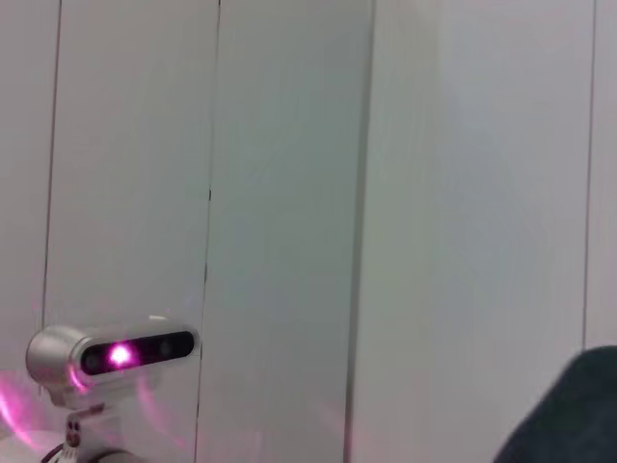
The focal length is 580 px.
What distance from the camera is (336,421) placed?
89.1 cm

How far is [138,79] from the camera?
87.8 centimetres

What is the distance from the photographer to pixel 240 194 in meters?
0.89

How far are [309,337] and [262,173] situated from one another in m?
0.26

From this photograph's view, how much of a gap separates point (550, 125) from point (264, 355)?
1.721ft

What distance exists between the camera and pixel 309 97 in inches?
34.73

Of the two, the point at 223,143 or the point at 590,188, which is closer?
the point at 590,188

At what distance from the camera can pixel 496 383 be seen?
0.66 meters

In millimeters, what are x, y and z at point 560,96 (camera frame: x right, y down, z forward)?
(251, -139, 602)

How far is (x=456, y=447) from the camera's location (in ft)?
2.25

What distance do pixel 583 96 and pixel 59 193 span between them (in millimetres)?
726

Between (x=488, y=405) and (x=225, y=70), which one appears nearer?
(x=488, y=405)

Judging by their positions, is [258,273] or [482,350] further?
[258,273]

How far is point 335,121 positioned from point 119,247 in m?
0.38

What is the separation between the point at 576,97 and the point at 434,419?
1.338 ft

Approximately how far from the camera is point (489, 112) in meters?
0.70

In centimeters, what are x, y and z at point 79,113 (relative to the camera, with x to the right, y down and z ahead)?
(-35.3, -17.9, 88.2)

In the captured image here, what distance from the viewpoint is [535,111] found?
2.101ft

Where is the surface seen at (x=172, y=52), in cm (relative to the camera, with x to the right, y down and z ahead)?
(-21.3, -26.9, 87.7)

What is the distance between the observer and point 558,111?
604mm

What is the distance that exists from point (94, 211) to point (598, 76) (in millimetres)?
697
